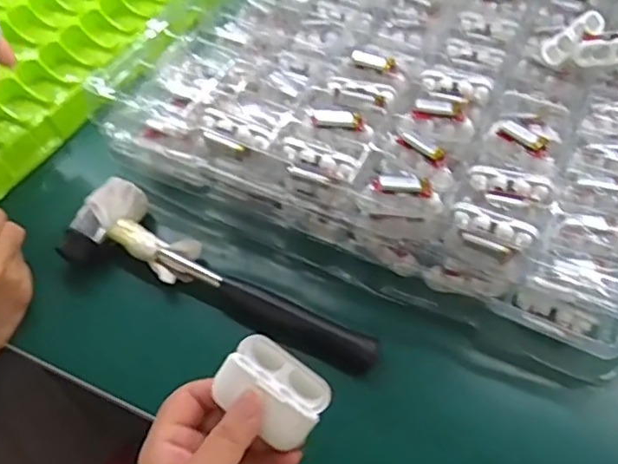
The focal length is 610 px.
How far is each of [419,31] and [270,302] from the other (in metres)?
0.30

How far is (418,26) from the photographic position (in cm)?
57.9

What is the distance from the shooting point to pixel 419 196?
44.2 centimetres

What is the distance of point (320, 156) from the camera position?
0.47 meters

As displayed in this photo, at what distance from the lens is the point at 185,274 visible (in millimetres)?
489

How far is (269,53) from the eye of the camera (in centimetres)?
58.5

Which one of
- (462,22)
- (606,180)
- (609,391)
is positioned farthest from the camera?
(462,22)

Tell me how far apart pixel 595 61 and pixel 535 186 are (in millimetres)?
138

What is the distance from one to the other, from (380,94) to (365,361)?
22.1cm

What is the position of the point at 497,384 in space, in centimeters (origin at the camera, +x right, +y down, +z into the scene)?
(14.2, 11.5, 45.1)

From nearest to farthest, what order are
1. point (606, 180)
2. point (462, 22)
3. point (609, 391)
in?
1. point (609, 391)
2. point (606, 180)
3. point (462, 22)

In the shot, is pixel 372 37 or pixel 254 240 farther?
pixel 372 37

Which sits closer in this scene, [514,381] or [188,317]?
[514,381]

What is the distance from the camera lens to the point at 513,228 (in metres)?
0.43

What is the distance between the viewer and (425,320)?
472 mm

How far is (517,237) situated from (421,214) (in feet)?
0.23

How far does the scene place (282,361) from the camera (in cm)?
39.1

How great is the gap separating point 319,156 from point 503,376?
0.715 feet

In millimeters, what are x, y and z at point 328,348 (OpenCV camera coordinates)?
(15, 88, 461)

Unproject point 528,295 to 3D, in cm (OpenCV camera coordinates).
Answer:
(16.4, 4.7, 44.6)

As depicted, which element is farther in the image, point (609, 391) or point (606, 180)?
point (606, 180)

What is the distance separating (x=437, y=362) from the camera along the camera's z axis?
18.20 inches

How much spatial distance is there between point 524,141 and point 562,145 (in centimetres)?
5.1
